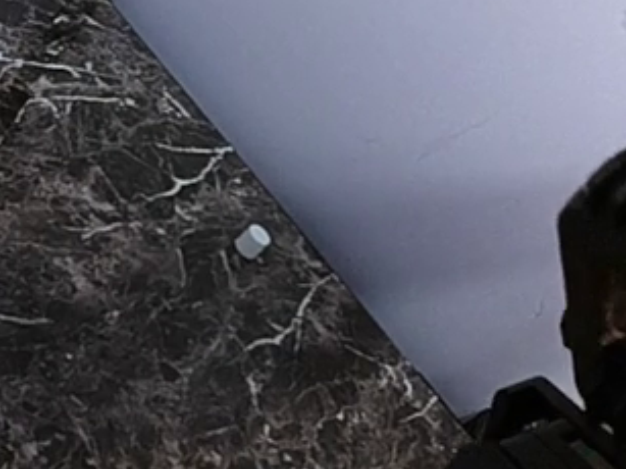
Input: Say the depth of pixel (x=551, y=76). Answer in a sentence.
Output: Pixel (x=551, y=76) appears at a camera distance of 669 mm.
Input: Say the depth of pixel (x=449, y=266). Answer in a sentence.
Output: Pixel (x=449, y=266) appears at a camera distance of 757 mm.
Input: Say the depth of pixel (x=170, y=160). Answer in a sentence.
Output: Pixel (x=170, y=160) appears at a camera distance of 650 mm.
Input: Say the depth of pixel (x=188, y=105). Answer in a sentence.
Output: Pixel (x=188, y=105) appears at a camera distance of 748 mm.
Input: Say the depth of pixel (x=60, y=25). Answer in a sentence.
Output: Pixel (x=60, y=25) appears at a camera distance of 664 mm.
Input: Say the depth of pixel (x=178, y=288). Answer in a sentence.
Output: Pixel (x=178, y=288) appears at a camera distance of 543 mm.
